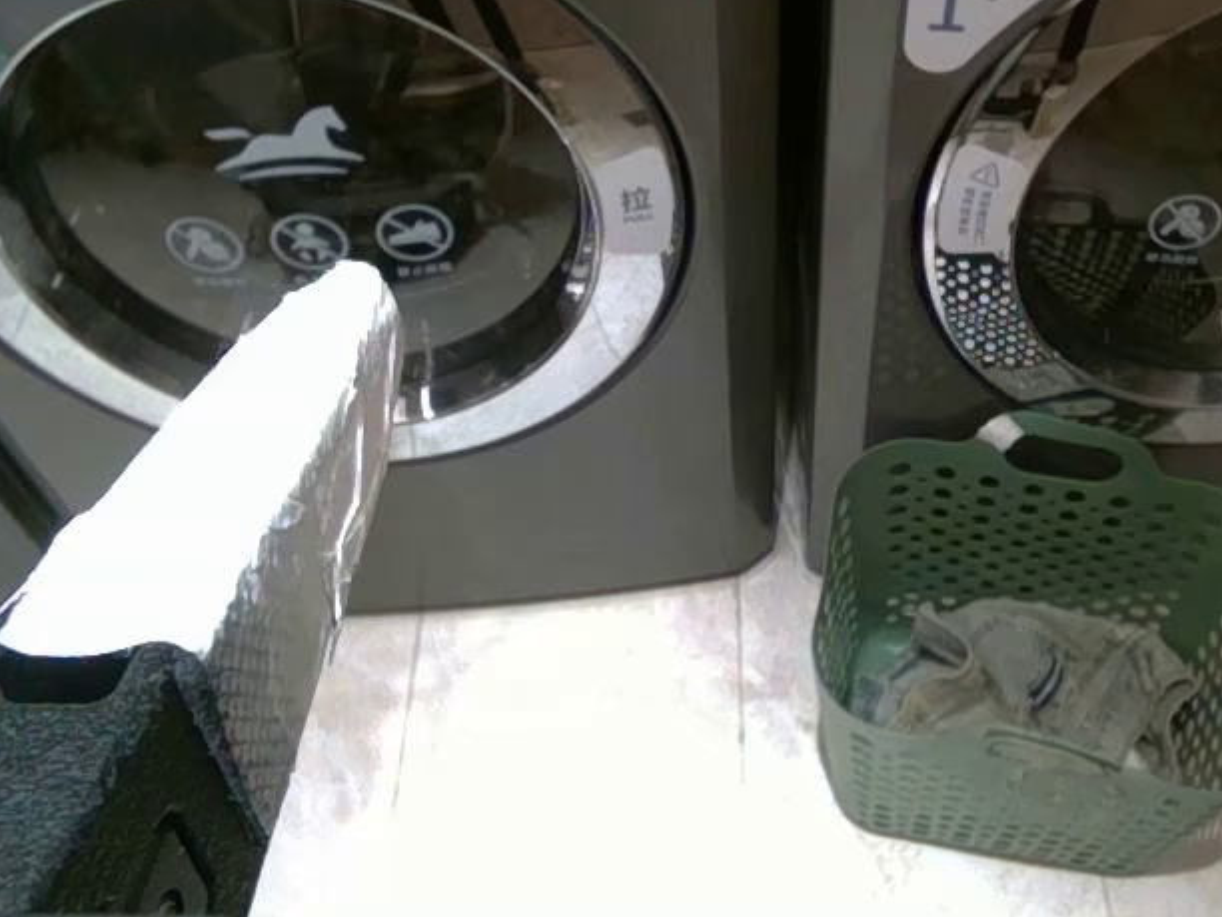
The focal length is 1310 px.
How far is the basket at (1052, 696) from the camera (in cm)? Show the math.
Real size ≈ 40.3 cm
Endpoints: (1026, 864), (1096, 428)
Size in pixels = √((1096 - 1026)² + (864 - 428)²) = 442 px
Distance = focal length · real size / size in pixels = 1310 · 40.3 / 442 = 119.4 cm
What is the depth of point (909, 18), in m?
0.814
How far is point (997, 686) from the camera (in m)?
1.228
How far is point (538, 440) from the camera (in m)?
1.144
